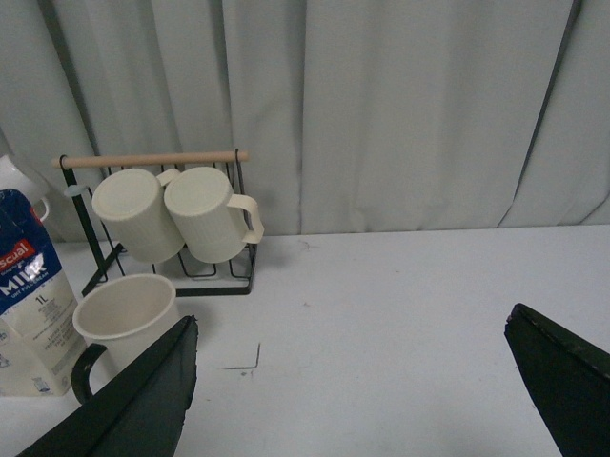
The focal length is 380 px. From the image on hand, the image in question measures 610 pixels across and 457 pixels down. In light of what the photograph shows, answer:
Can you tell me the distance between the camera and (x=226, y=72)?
0.467 meters

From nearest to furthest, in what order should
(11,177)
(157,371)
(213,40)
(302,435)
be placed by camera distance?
(157,371) < (302,435) < (213,40) < (11,177)

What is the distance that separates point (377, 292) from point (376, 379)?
14.2 centimetres

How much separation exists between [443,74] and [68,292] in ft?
1.647

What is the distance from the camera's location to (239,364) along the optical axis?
1.356 feet

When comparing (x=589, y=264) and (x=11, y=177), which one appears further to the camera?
(x=589, y=264)

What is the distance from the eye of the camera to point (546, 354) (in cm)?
8.4

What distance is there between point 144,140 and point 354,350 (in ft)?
1.274

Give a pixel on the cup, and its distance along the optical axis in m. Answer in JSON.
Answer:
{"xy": [122, 319], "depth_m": 0.416}

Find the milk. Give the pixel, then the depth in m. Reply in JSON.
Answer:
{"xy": [33, 308], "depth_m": 0.342}

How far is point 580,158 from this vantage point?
54.9 centimetres

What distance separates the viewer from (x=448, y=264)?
0.565 meters

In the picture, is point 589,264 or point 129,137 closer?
point 129,137

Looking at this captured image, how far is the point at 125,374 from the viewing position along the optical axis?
0.250 ft

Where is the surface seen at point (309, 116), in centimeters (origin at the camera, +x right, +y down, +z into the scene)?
(0.5, -15.4, 50.2)

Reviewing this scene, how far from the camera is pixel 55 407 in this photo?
0.371 meters

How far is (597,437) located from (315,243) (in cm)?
55.0

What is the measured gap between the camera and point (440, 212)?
2.034 ft

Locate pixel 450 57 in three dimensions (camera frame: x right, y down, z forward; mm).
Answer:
(181, -220, 471)
